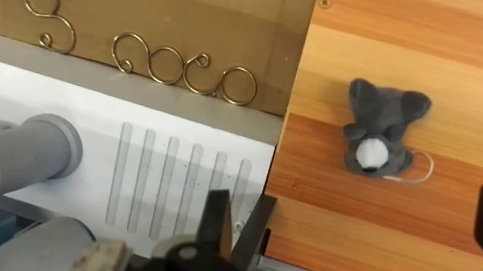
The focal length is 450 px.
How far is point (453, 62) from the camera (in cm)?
28.1
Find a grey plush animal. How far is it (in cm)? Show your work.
Pixel: (383, 124)
Edges: (371, 177), (392, 87)
Size in pixels = √((392 - 371)² + (177 - 87)²) = 92 px
Real size ≈ 5.8 cm
Depth = focal length · real size / size in pixels = 450 · 5.8 / 92 = 28.4 cm
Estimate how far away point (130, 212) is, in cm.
35.3
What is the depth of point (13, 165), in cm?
30.7
